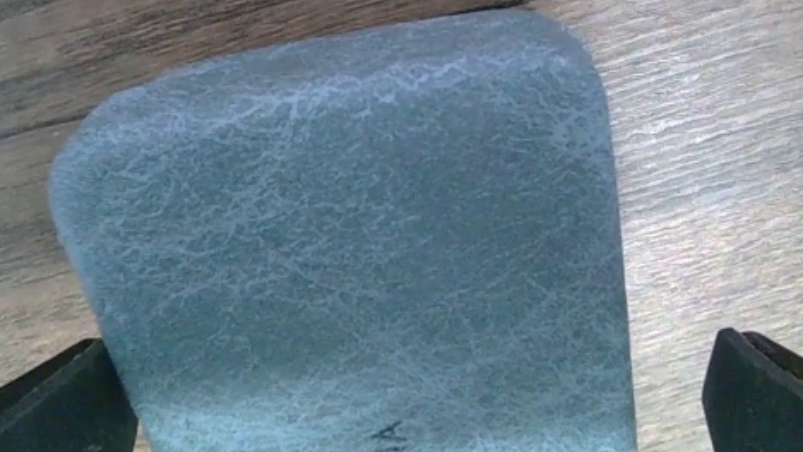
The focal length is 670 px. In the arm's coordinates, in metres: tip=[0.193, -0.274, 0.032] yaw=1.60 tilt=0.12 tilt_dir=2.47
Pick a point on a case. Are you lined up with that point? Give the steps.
Case: pixel (360, 278)
Going straight down, the gripper lands at: (422, 373)
Offset right in the picture ≈ -0.007 m
Offset up in the picture ≈ 0.020 m
Picture right, in the arm's axes = (cos(yaw), sin(yaw)) = (cos(1.60), sin(1.60)) = (-0.029, 1.000)
Picture up, in the arm's axes = (-sin(yaw), cos(yaw)) = (-1.000, -0.029)
Move = offset right × picture right + offset up × picture up = -0.007 × (-0.029, 1.000) + 0.020 × (-1.000, -0.029) = (-0.020, -0.008) m
Goal = tip + move = (0.193, -0.274) + (-0.020, -0.008) = (0.173, -0.282) m
Distance to move = √((-0.020)² + (-0.008)²) = 0.022 m
Lined up (within 0.02 m)? 0.022 ≥ 0.02, so no
